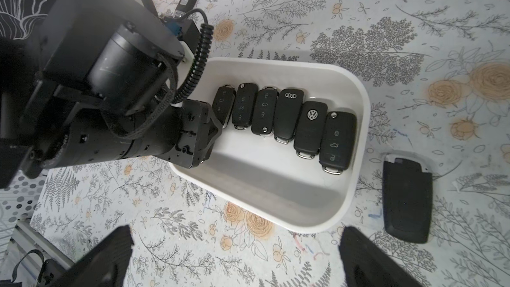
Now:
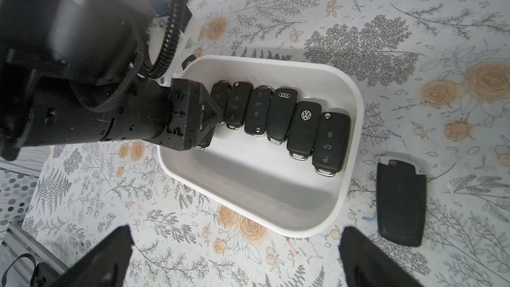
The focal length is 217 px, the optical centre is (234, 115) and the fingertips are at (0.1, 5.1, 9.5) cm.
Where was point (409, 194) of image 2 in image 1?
[415, 192]
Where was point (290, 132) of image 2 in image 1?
[297, 132]
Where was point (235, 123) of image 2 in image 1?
[243, 124]
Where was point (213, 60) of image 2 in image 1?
[219, 62]
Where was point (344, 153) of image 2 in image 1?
[351, 152]
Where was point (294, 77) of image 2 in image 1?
[300, 77]
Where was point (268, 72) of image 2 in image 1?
[274, 73]
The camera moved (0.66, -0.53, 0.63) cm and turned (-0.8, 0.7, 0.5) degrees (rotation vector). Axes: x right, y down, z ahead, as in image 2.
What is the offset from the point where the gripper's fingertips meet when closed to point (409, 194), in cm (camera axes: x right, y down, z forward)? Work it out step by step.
Same point in image 1: (415, 192)
Lens distortion: small
Without the rotation = (415, 192) rotated by (0.8, -0.7, -0.5) degrees = (410, 186)
Shift in y = 186 - 194 = -8 px, too small to triangulate
Depth ≈ 20.6 cm
Right of the camera ≈ 16.7 cm
Down from the camera ≈ 7.0 cm
From the fingertips = (right, down, depth) - fingertips = (16.7, 7.0, 20.6) - (0.1, 5.1, 9.5) = (16.6, 1.9, 11.1) cm
Between the fingers? no
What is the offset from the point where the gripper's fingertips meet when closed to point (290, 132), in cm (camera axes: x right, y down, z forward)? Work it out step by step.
Same point in image 1: (297, 132)
Lens distortion: small
Without the rotation = (297, 132) rotated by (0.8, -0.7, -0.5) degrees = (294, 128)
Shift in x = 294 - 290 = 4 px, too small to triangulate
Depth ≈ 27.0 cm
Right of the camera = (x - centre x) * depth / focal length = (290 - 234) * 27.0 / 217 = 7.0 cm
Down from the camera = (y - centre y) * depth / focal length = (132 - 115) * 27.0 / 217 = 2.1 cm
From the fingertips = (right, down, depth) - fingertips = (7.0, 2.1, 27.0) - (0.1, 5.1, 9.5) = (6.9, -3.0, 17.5) cm
Between the fingers? no
